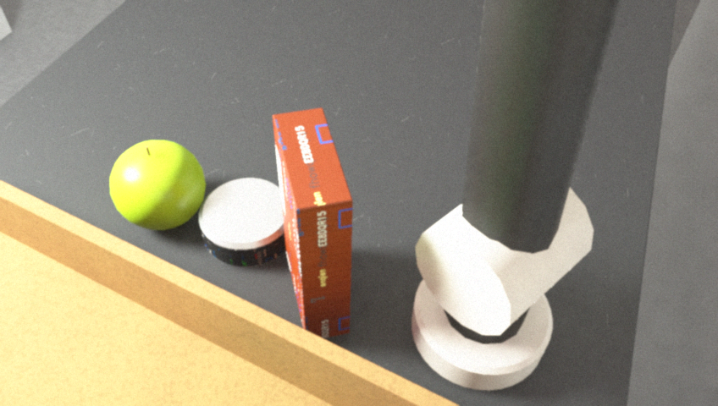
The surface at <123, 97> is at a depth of 732mm.
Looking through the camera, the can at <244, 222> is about 571mm away.
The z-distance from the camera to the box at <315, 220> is 416mm.
